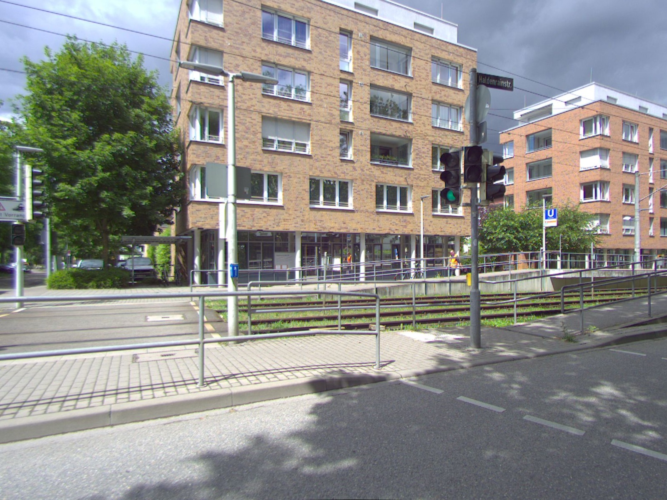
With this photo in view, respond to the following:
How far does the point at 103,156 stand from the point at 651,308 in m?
20.0

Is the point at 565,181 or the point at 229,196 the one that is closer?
the point at 229,196

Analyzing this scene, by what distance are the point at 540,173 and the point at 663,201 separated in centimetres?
1254

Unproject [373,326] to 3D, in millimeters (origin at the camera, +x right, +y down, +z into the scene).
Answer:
(845, 1545, 8591)

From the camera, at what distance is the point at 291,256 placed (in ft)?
75.8

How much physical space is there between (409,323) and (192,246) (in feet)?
60.8

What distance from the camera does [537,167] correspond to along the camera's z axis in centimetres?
4187

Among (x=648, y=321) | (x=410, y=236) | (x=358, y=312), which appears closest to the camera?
(x=648, y=321)

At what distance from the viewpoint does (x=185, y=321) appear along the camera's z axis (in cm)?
862

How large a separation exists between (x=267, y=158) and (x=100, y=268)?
9265mm

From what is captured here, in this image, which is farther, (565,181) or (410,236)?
(565,181)

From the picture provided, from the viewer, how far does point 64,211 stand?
62.9ft

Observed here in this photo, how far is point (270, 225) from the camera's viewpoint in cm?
2156

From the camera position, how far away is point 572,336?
702cm

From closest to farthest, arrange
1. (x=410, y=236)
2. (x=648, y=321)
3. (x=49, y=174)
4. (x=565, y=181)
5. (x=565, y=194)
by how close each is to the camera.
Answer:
(x=648, y=321), (x=49, y=174), (x=410, y=236), (x=565, y=194), (x=565, y=181)

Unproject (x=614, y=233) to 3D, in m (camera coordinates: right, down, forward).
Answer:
(25.23, -1.41, 35.47)

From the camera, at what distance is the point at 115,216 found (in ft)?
61.8

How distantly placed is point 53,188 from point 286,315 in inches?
565

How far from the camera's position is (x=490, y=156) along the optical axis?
21.2 feet

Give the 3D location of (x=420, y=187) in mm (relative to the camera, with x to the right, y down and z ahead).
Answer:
(5527, -3804, 25863)

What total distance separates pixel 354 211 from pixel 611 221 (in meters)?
26.2

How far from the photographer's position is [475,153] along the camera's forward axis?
240 inches
